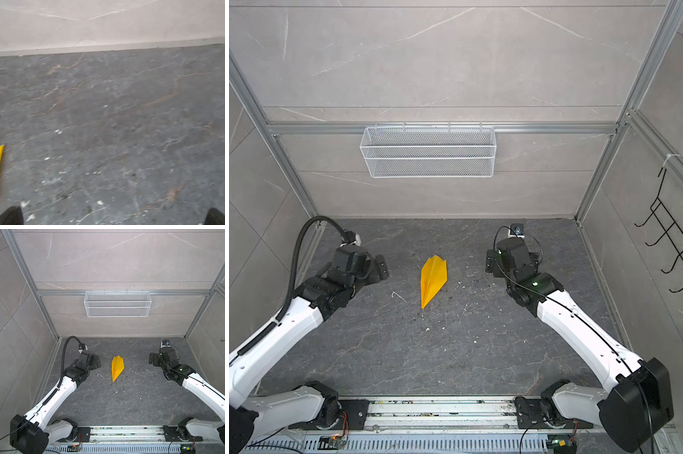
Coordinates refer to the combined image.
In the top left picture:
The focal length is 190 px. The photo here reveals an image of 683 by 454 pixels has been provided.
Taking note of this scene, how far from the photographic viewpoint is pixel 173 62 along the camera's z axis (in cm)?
46.2

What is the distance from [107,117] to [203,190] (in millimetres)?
211

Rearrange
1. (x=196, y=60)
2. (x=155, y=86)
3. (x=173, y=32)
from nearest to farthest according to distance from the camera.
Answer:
(x=155, y=86), (x=196, y=60), (x=173, y=32)

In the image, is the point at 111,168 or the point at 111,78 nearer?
the point at 111,168

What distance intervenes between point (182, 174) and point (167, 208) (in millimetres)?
60

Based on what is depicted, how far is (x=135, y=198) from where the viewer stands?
1.028 ft

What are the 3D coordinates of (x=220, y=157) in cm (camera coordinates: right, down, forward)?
(19.9, 7.7, 34.4)

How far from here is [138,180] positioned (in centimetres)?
32.8

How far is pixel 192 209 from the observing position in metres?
0.304

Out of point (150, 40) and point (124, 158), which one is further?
point (150, 40)

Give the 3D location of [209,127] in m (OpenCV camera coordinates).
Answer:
(0.193, 0.028, 0.374)

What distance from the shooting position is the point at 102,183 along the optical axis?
326 millimetres

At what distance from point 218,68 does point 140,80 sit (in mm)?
193

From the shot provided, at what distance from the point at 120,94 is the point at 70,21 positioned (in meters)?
0.213

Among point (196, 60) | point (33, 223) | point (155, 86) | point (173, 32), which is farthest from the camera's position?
point (173, 32)

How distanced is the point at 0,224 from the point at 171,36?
1.743ft

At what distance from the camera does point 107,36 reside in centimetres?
49.6

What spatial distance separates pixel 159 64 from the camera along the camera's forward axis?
0.458 metres

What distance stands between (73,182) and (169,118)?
21.8cm

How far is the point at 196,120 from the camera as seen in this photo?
383 millimetres

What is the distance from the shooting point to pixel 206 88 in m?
0.421

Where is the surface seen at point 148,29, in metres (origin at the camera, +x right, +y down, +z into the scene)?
(0.094, -0.204, 0.486)

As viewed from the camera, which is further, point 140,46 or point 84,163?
point 140,46
